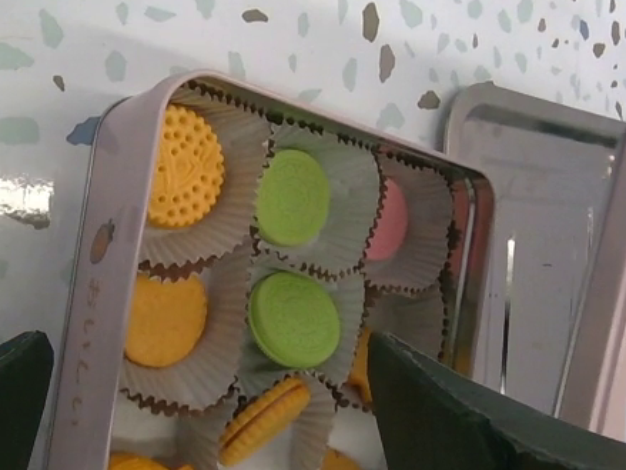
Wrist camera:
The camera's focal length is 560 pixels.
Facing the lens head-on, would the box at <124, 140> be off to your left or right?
right
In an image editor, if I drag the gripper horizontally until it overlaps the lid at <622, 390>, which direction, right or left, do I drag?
right
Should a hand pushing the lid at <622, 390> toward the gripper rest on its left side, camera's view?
no
